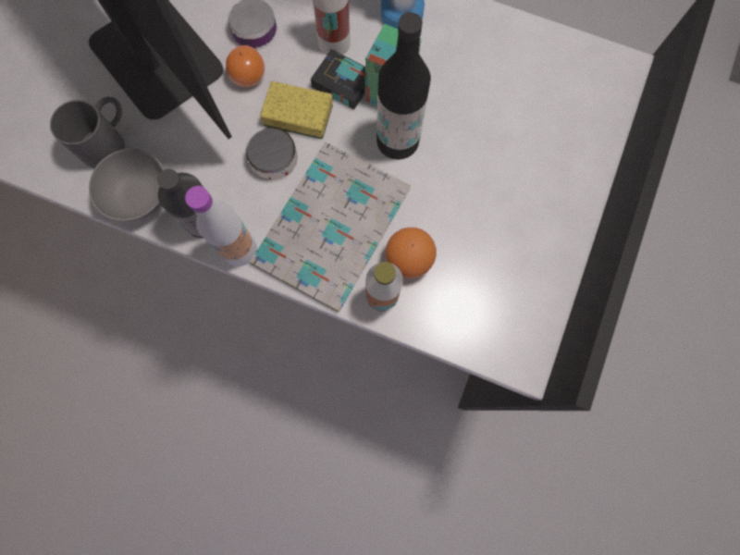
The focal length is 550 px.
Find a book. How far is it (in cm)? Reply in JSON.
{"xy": [331, 226], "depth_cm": 91.1}
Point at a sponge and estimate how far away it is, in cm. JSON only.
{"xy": [296, 109], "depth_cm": 93.9}
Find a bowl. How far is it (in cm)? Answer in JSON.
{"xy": [126, 185], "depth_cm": 93.8}
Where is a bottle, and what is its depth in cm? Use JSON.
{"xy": [383, 286], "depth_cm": 76.5}
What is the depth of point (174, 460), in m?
1.62
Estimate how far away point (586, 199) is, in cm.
93.8
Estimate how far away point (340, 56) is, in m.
0.97
